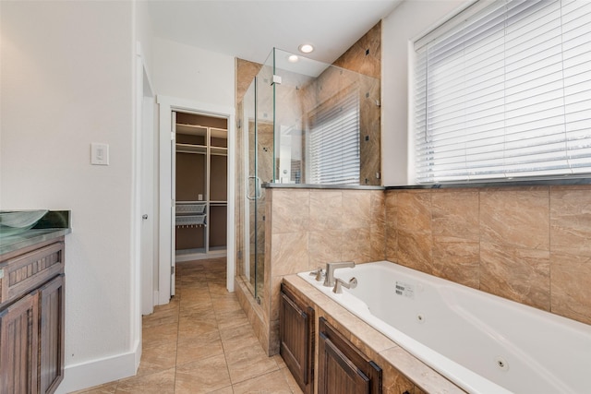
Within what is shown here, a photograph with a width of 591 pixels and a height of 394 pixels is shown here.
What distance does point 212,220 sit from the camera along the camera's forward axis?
4445 millimetres

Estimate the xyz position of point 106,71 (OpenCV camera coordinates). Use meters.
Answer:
(-1.13, -0.75, 1.44)

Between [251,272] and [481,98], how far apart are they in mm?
2335

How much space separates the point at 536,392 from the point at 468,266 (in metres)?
0.67

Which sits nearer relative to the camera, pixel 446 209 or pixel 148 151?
pixel 446 209

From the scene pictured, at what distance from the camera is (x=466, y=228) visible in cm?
155

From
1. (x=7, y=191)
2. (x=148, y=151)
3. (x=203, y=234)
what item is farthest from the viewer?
(x=203, y=234)

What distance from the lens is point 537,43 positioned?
1.29 metres

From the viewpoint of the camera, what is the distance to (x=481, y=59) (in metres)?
1.55

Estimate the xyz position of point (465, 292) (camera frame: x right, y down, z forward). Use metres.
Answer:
(1.03, 0.58, 1.45)

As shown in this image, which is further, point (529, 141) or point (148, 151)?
point (148, 151)

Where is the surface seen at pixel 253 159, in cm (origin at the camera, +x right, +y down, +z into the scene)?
(-43, -39, 246)

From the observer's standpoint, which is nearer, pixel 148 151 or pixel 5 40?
pixel 5 40

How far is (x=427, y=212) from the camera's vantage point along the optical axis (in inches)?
71.3

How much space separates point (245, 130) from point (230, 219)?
3.44ft

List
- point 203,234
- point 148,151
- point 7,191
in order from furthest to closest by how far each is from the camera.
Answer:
point 203,234
point 148,151
point 7,191

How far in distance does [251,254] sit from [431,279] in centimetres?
161

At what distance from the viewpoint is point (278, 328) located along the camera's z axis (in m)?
1.73

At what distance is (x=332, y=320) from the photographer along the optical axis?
1147mm

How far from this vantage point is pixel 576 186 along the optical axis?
1123 millimetres

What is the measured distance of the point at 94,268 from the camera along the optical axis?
1415mm

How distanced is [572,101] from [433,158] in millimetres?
762

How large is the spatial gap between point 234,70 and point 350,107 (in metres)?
1.53
